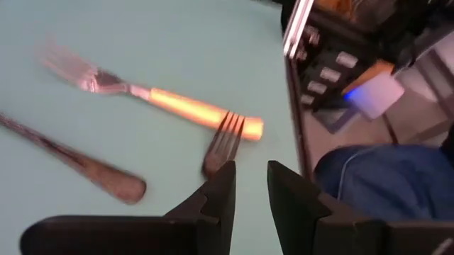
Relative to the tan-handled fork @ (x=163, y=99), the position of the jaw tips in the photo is lower.
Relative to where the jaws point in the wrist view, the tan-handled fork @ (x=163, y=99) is 0.010 m up.
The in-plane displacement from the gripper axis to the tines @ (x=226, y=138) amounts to 0.013 m left and 0.026 m down.
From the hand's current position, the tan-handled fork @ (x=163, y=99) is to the left.
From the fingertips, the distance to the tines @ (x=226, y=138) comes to 0.107 m.
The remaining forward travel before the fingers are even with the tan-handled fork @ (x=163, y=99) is 0.108 m.
